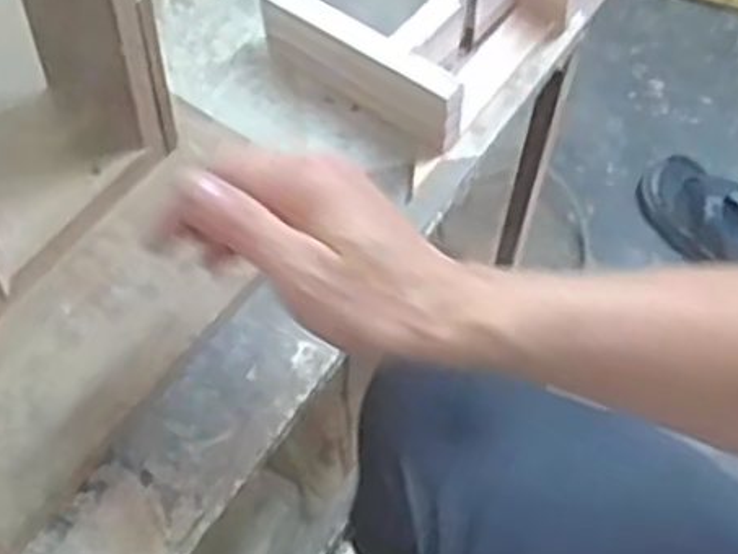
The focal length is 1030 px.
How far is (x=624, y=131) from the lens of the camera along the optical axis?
156.0 cm

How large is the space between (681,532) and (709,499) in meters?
0.024

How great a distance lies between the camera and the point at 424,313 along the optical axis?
0.432 m

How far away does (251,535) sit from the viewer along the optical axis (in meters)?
1.051

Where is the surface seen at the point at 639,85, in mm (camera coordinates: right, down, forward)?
(421, -299, 1606)

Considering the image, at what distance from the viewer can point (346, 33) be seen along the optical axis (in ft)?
2.116

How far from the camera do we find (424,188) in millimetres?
655

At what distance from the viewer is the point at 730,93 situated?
1.574 meters

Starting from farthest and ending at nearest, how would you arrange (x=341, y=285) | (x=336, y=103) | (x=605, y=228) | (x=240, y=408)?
(x=605, y=228), (x=336, y=103), (x=240, y=408), (x=341, y=285)

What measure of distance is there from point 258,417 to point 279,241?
18.4 centimetres

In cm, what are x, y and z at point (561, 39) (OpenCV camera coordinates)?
(13.6, -16.8, 72.5)

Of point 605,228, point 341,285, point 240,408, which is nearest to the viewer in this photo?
point 341,285

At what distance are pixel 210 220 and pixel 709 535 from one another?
333mm

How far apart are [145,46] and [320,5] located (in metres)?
0.139

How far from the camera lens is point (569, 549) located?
0.588 m

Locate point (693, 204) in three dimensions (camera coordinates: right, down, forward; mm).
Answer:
(437, -99, 1404)

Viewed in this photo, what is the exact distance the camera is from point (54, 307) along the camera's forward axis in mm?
589

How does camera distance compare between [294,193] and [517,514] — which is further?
[517,514]

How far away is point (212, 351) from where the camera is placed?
61.1 cm

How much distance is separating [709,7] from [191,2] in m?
1.184

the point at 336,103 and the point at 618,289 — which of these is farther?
the point at 336,103

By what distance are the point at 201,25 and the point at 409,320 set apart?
37.1 cm

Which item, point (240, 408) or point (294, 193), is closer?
point (294, 193)
